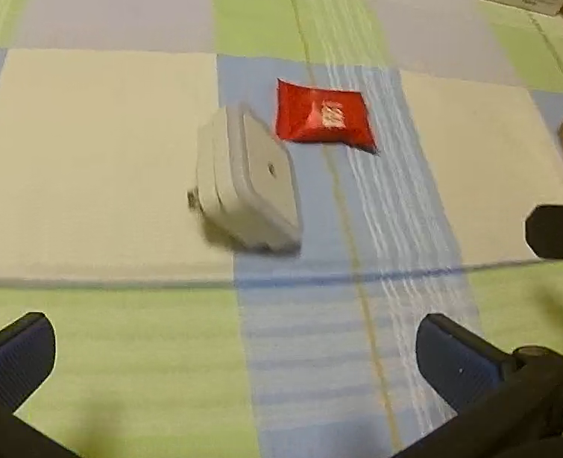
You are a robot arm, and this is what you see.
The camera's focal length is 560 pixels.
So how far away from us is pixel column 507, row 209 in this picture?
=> 37.7 centimeters
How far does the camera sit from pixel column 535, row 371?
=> 9.2 centimeters
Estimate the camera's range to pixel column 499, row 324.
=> 32.3 centimeters
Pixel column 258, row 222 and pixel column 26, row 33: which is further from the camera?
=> Pixel column 26, row 33
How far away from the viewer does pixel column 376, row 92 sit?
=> 40.4 centimeters
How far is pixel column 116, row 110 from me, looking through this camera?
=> 32.9 centimeters
